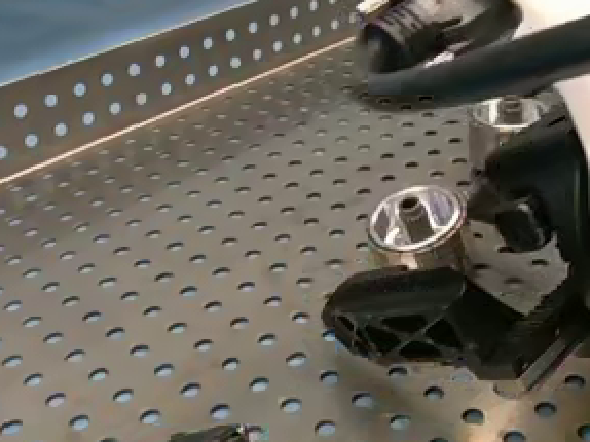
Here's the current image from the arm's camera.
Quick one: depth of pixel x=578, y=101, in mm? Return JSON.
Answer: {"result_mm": 158}
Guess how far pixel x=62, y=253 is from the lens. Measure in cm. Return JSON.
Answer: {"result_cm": 34.3}
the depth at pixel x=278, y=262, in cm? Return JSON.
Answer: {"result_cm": 31.6}
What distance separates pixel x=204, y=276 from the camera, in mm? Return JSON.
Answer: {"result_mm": 316}
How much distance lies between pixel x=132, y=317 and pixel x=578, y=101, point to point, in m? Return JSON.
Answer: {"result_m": 0.192}
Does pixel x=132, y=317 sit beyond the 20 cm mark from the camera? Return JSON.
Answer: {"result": true}
